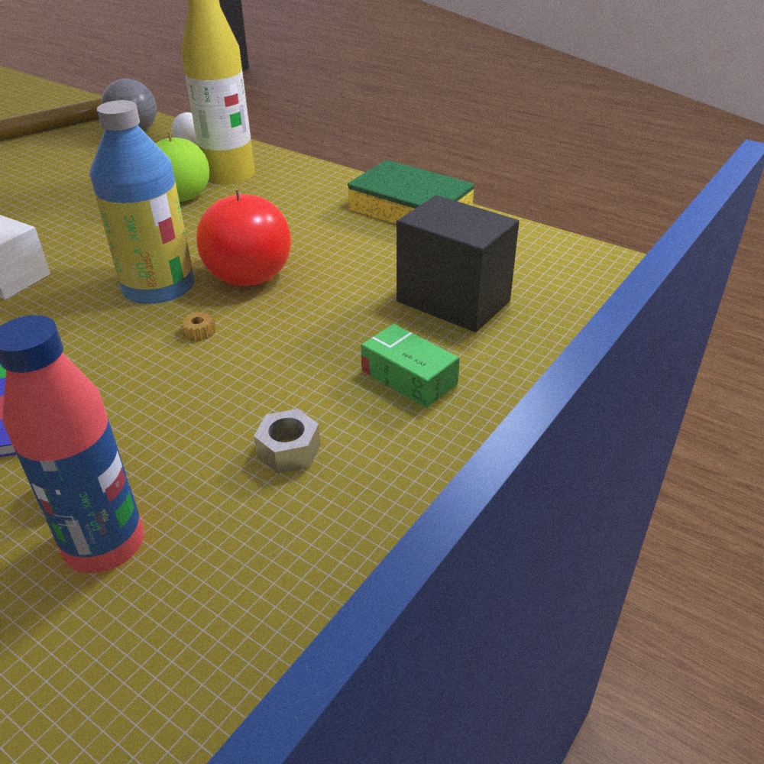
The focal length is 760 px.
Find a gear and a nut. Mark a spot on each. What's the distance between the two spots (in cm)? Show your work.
Gear: pixel (198, 326), depth ≈ 62.6 cm
Nut: pixel (285, 430), depth ≈ 53.2 cm
Offset in the image plane ≈ 11.5 cm
Depth offset = 62.6 - 53.2 = 9.4 cm
Straight-line distance = sqrt(offset in the image plane^2 + depth offset^2) = sqrt(11.5^2 + 9.4^2) = 14.9 cm
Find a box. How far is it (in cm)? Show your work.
Location: (410, 364)
Opposite edges: (368, 340), (451, 387)
Apparent span = sqrt((451 - 368)^2 + (387 - 340)^2) = 95 px
Actual span ≈ 7.3 cm
Distance = focal length * actual span / apparent span = 760 * 7.3 / 95 = 58.4 cm
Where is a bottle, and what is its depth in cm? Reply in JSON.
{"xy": [66, 448], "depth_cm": 39.1}
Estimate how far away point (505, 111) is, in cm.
326.6
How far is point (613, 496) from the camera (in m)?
0.62
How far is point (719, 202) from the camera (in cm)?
54.7
